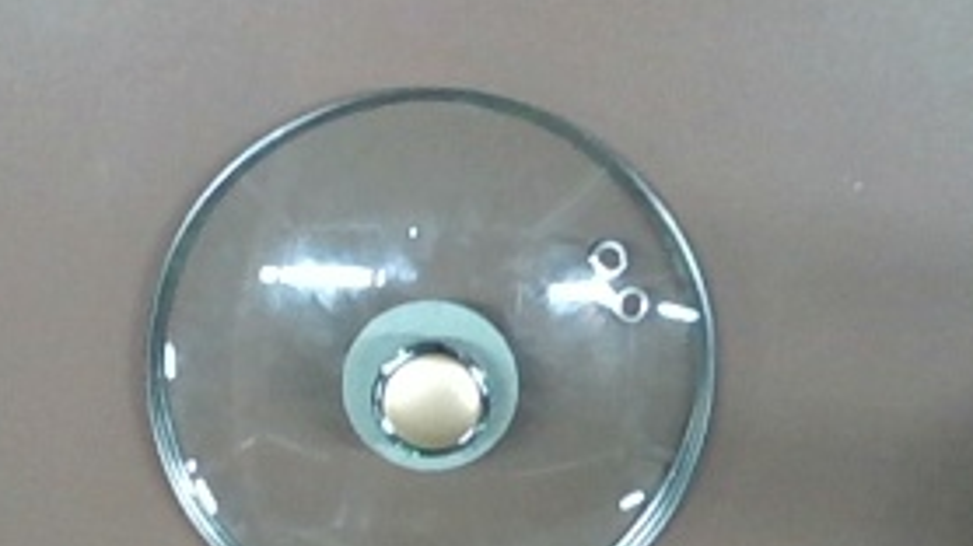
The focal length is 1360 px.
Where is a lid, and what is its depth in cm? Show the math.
Pixel: (432, 341)
Opposite edges: (152, 365), (712, 365)
Span in pixels = 712 - 152 = 560 px
Physical span ≈ 23.7 cm
Depth = focal length × physical span / span in pixels = 1360 × 23.7 / 560 = 57.6 cm
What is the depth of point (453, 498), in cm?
58.4
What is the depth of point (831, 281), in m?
0.57
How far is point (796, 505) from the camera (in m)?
0.58
